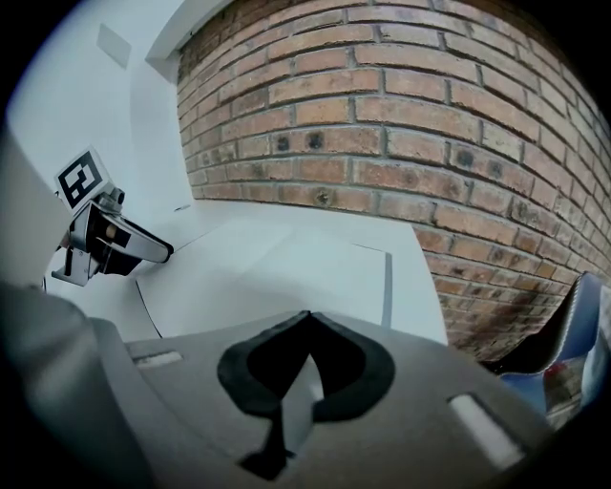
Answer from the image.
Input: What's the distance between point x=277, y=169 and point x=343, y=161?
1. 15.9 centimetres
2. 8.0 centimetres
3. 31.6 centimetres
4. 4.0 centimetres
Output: 1
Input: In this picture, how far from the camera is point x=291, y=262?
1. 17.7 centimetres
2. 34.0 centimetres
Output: 1
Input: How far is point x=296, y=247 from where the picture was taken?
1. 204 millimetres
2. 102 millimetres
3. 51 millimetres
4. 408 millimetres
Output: 1
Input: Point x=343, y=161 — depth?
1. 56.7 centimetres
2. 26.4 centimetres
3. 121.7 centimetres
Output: 2
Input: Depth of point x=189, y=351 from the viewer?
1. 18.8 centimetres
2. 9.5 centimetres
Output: 2
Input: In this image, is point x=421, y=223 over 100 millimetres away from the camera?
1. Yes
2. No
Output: 1
